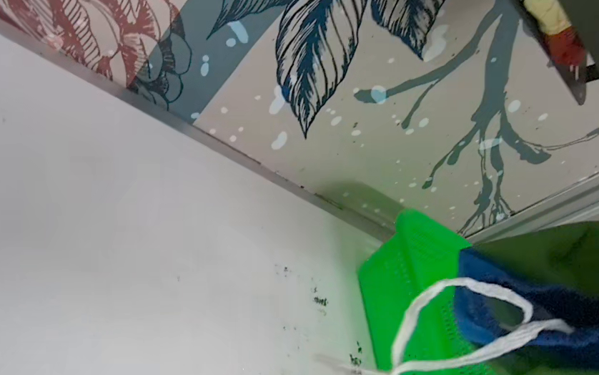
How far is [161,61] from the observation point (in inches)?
20.62

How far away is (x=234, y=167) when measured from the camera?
583 mm

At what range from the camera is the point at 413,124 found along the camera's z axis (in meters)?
0.676

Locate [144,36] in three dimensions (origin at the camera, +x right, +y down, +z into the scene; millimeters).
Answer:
(-161, -141, 500)

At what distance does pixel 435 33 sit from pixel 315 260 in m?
0.277

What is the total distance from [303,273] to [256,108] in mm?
196

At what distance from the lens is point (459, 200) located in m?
0.819

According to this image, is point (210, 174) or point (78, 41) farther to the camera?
point (210, 174)

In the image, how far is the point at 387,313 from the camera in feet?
2.024

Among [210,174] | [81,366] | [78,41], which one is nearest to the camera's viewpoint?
[81,366]

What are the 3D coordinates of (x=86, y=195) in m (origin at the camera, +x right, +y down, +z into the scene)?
(-0.185, 0.008, 0.402)

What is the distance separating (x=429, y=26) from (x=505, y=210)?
0.411 meters

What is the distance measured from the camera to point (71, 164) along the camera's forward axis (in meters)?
0.405

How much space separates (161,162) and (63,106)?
0.105m

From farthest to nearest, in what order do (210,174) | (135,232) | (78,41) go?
(210,174)
(78,41)
(135,232)

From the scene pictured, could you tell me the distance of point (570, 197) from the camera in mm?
825

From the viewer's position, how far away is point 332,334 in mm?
573

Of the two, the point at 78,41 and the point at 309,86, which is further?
the point at 309,86

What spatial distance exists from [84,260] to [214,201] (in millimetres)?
178

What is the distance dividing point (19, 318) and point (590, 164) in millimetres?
794

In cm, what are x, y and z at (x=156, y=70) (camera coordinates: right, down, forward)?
(-15.8, -11.5, 52.9)

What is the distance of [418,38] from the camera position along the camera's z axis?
0.572 metres

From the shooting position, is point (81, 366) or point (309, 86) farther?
point (309, 86)
